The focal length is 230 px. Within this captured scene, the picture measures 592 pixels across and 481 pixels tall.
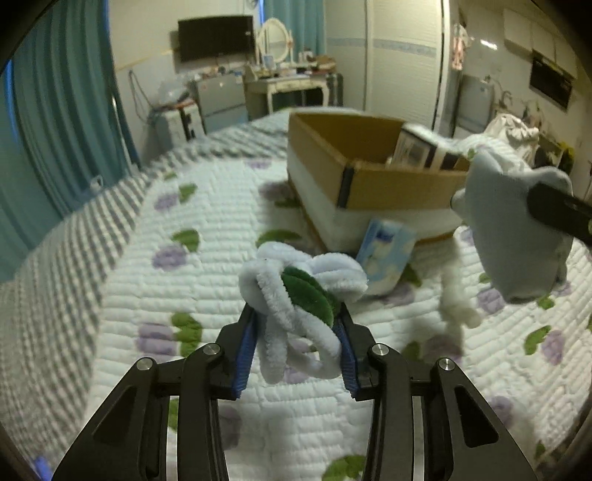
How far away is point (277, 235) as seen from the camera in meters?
0.259

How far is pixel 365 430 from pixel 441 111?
2383 mm

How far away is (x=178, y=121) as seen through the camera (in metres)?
1.242

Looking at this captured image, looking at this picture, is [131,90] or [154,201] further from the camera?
[131,90]

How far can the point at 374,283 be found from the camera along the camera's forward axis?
19.5 cm

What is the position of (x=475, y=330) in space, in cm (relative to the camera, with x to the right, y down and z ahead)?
(19.0, 8.6, 17.1)

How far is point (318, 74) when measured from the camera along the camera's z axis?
1728mm

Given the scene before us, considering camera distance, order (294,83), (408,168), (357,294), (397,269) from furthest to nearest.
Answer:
(294,83) → (397,269) → (408,168) → (357,294)

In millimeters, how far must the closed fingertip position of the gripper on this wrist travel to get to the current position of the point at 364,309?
102

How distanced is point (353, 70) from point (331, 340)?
278.7 centimetres

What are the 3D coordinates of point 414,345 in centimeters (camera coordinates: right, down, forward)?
(10.9, 8.8, 17.3)

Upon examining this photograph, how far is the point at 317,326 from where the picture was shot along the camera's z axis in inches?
3.41

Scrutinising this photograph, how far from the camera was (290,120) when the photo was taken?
0.862ft

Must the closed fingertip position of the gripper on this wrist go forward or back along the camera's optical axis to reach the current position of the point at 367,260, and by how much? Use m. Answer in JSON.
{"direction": "forward", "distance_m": 0.055}

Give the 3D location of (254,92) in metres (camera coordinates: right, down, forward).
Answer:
(-0.340, -1.370, 1.649)

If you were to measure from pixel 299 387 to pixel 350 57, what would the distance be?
9.325ft

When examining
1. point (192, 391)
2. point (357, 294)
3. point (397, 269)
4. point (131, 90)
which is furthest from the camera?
point (131, 90)

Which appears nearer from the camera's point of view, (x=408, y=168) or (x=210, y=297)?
(x=408, y=168)

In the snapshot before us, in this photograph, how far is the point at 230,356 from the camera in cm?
7.3

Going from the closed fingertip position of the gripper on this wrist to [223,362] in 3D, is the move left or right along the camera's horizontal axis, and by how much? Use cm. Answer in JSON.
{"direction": "left", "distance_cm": 2.5}

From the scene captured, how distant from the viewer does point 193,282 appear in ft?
0.707

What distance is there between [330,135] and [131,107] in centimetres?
185.9

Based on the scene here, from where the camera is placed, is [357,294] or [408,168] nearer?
[357,294]

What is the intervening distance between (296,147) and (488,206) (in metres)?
0.218

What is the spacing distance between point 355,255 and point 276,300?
148mm

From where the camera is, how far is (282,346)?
9.1 centimetres

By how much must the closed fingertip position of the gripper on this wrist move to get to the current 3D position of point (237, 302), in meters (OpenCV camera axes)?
(-0.053, 0.016, 0.079)
